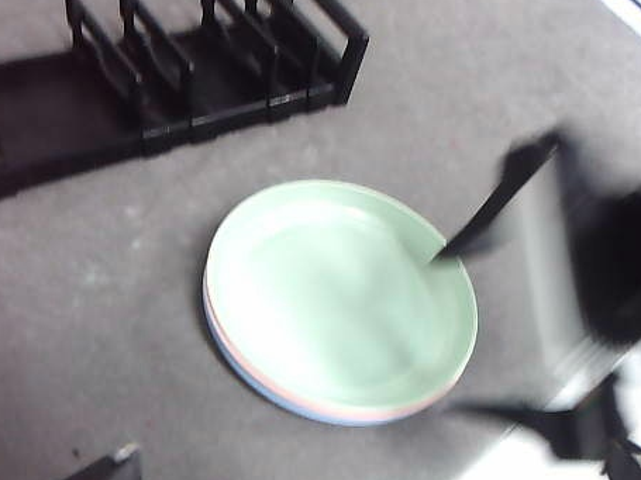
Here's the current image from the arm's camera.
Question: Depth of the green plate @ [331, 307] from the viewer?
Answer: 48 centimeters

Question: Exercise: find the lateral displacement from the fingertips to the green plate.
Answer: 3 centimeters left

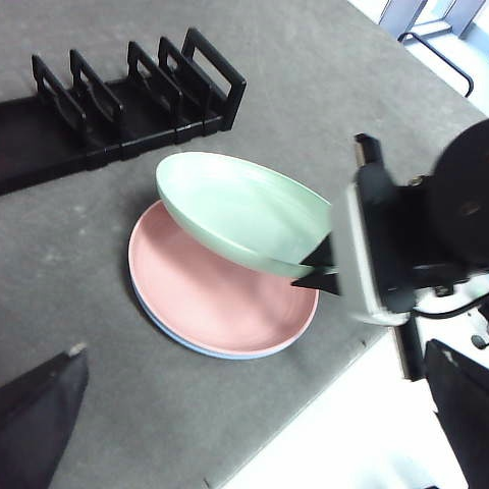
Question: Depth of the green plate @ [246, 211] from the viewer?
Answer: 46 centimeters

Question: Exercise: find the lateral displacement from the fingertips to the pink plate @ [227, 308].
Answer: 3 centimeters left

